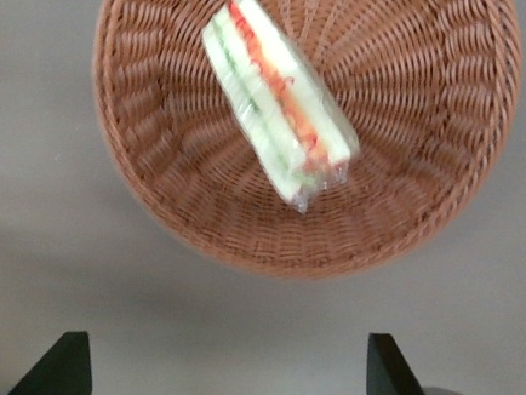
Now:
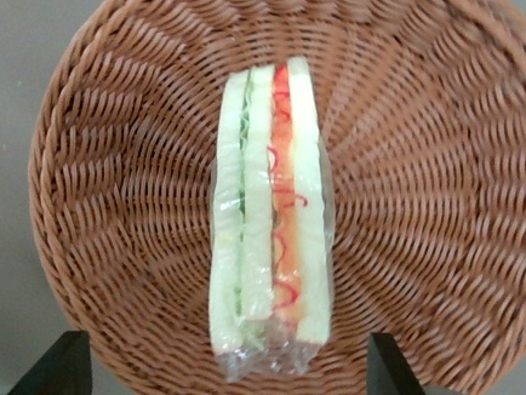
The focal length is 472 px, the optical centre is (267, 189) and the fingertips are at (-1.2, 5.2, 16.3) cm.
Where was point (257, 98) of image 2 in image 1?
[227, 33]
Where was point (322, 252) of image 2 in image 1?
[318, 102]
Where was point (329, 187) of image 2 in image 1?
[305, 62]
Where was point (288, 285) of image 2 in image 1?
[308, 135]
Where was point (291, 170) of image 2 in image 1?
[272, 65]
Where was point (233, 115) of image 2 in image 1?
[218, 56]
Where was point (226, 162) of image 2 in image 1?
[231, 88]
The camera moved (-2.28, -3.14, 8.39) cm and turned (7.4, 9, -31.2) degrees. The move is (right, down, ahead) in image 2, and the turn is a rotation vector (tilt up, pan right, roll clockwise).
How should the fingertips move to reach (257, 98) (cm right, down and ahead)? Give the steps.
In image 1: (227, 33)
Lens distortion: small
With the camera's turn undone = (227, 33) rotated by (-7.4, -9, 31.2) degrees = (227, 76)
Parallax in x = 227 − 257 = -30 px
Pixels from centre = 227 − 267 = -40 px
Depth = (focal length × move right − pixels from centre × move ahead) ÷ parallax = (472 × (-2.28) − (-40) × 8.39) ÷ (-30) = (-1076.16 − (-335.6)) ÷ (-30) = -740.56 ÷ (-30) = 24.7 cm
Right of the camera = (x − centre x) × depth ÷ focal length = (257 − 267) × 24.7 ÷ 472 = -0.5 cm
Down from the camera = (y − centre y) × depth ÷ focal length = (98 − 189) × 24.7 ÷ 472 = -4.8 cm
From the fingertips = (right, down, depth) − fingertips = (-0.5, -4.8, 24.7) − (-1.2, 5.2, 16.3) = (0.7, -10.0, 8.4) cm
Between the fingers? no
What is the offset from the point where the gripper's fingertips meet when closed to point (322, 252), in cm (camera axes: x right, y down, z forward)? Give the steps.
In image 1: (318, 102)
Lens distortion: small
With the camera's turn undone = (318, 102) rotated by (-7.4, -9, 31.2) degrees = (268, 180)
Parallax in y = 180 − 252 = -72 px
Pixels from centre = 180 − 189 = -9 px
Depth = (focal length × move down − pixels from centre × move ahead) ÷ parallax = (472 × (-3.14) − (-9) × 8.39) ÷ (-72) = (-1482.08 − (-75.51)) ÷ (-72) = -1406.57 ÷ (-72) = 19.5 cm
Right of the camera = (x − centre x) × depth ÷ focal length = (322 − 267) × 19.5 ÷ 472 = 2.3 cm
Down from the camera = (y − centre y) × depth ÷ focal length = (252 − 189) × 19.5 ÷ 472 = 2.6 cm
From the fingertips = (right, down, depth) − fingertips = (2.3, 2.6, 19.5) − (-1.2, 5.2, 16.3) = (3.5, -2.6, 3.2) cm
Between the fingers? no
